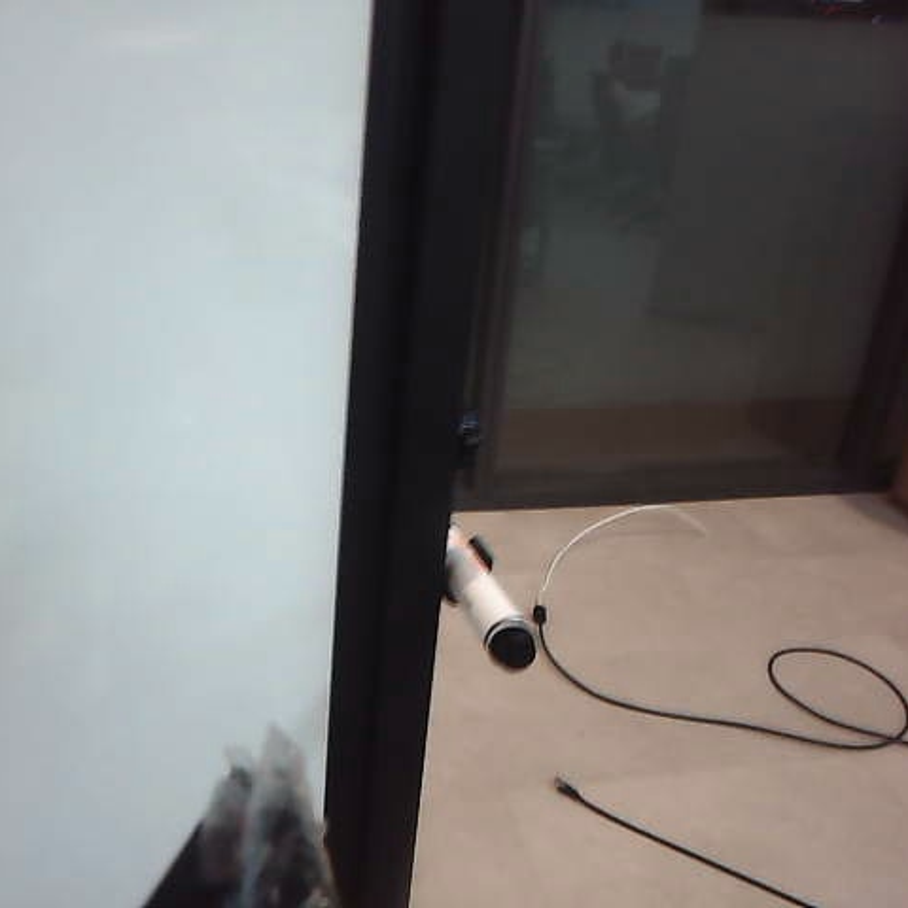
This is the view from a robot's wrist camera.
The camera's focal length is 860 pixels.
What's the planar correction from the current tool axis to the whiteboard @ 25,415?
Move 92 millimeters to the left and 49 millimeters down.
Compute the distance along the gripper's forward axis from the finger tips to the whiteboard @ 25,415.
Something like 170 millimeters.
